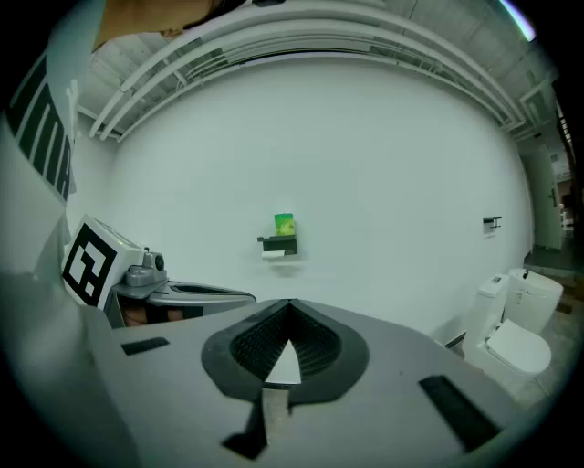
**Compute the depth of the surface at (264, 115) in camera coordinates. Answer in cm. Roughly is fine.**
Looks like 63 centimetres.

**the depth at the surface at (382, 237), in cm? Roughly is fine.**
Close to 55 centimetres.

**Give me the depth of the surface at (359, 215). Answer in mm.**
565 millimetres.

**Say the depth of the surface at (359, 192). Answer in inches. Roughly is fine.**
22 inches from the camera.

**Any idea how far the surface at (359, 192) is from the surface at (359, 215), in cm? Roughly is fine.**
10 centimetres or so.

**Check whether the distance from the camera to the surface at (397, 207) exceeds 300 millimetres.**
Yes.

